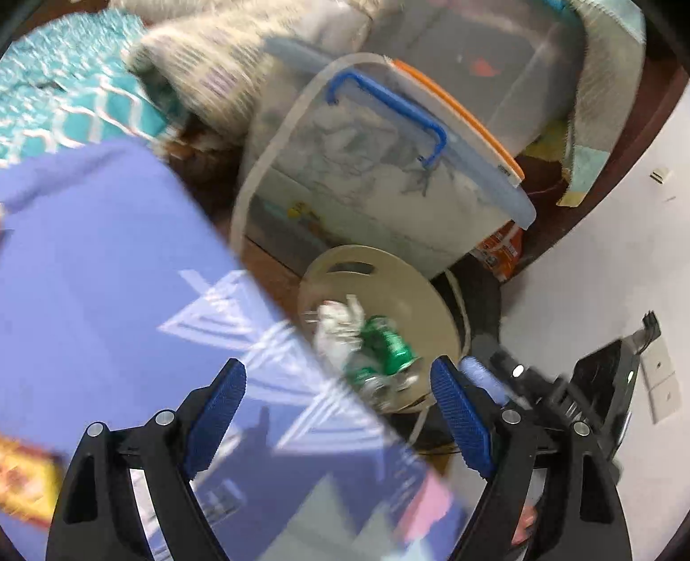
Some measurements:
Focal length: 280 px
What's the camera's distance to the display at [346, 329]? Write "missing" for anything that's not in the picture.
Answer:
missing
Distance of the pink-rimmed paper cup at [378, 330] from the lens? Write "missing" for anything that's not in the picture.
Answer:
missing
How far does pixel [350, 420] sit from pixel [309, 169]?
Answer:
332 millimetres.
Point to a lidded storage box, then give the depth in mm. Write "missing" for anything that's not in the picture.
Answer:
[369, 180], 352 millimetres
